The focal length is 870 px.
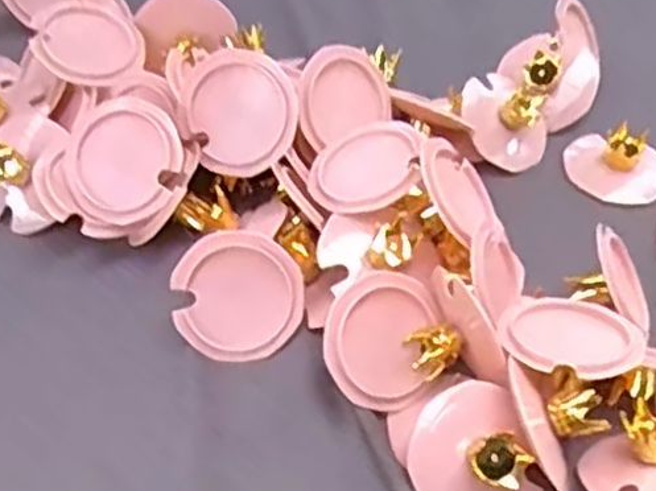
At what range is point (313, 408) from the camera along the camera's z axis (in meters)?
0.474

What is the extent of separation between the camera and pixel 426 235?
0.536 metres

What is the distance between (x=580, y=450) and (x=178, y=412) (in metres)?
0.224

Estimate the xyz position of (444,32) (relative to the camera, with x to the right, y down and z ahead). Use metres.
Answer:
(0.104, -0.190, 0.796)

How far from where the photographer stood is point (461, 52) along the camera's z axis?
0.790m

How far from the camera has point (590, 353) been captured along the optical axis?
454mm

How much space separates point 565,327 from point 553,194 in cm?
18.1

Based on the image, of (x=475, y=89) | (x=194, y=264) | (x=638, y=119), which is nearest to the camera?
(x=194, y=264)

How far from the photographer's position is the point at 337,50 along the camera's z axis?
0.567 m

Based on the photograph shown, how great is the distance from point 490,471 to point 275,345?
14.6cm

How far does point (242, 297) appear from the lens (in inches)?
19.73

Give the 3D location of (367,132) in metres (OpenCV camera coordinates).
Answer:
(0.025, -0.071, 0.555)

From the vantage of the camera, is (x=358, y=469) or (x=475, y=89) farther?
(x=475, y=89)

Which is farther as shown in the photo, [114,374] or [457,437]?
[114,374]

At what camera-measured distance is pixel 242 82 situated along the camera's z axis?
0.557 metres

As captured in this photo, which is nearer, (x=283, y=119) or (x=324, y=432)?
(x=324, y=432)

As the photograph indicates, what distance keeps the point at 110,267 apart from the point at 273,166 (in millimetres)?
125

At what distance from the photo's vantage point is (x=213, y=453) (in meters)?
0.464

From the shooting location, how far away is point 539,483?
44.6cm

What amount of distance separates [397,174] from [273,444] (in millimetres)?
179

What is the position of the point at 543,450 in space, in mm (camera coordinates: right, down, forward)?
(110, 105, 438)

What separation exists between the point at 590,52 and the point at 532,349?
0.339 meters

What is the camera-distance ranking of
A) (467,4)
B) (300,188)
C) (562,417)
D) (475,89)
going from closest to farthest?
1. (562,417)
2. (300,188)
3. (475,89)
4. (467,4)
